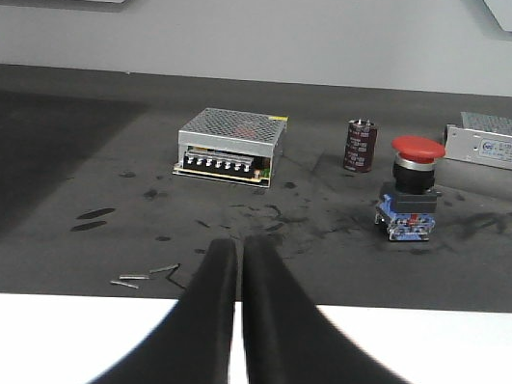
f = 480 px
distance left right from fingers to the red mushroom-cap switch at 416,149?
(A) left by 13.3 centimetres
(B) right by 13.3 centimetres
-> B
Along the approach vector, what's the offset from the TCP to the red mushroom-cap switch at 416,149?
(A) 22.7 centimetres
(B) 4.9 centimetres
(C) 10.5 centimetres
-> A
